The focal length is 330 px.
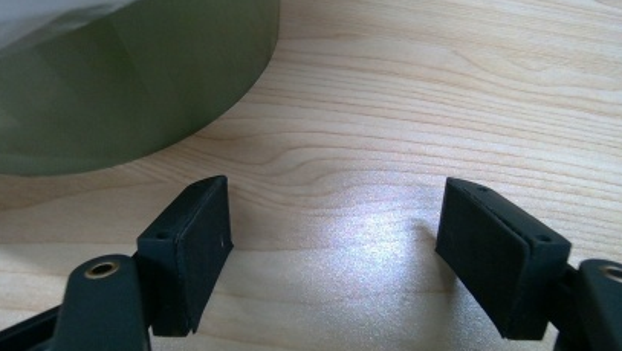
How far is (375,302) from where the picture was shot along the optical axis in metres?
0.098

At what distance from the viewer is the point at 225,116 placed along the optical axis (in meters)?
0.131

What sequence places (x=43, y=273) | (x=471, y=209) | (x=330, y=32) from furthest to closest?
1. (x=330, y=32)
2. (x=43, y=273)
3. (x=471, y=209)

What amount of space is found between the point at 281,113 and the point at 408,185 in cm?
5.6

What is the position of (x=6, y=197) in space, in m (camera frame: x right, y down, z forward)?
(-0.105, 0.008, 0.112)

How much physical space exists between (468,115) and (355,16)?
0.245 ft

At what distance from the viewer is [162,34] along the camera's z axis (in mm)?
88

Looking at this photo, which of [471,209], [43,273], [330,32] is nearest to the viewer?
[471,209]

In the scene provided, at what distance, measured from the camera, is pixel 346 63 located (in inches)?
5.77

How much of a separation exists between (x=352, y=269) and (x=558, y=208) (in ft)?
0.248

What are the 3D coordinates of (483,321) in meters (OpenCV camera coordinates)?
(0.050, 0.042, 0.096)

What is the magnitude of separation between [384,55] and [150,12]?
100mm

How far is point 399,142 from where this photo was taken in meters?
0.126

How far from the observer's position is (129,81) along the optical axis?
0.303ft

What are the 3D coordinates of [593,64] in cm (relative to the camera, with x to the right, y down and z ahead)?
(12.7, -5.0, 15.0)

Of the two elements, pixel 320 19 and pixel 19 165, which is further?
pixel 320 19

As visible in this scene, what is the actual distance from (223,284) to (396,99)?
3.78 inches

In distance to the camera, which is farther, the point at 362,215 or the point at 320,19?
the point at 320,19

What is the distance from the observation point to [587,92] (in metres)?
0.142

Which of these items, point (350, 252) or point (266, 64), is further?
point (266, 64)

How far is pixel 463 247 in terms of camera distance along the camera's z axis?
8.1 cm

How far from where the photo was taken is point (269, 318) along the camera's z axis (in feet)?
0.311

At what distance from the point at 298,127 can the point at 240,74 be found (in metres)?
0.030
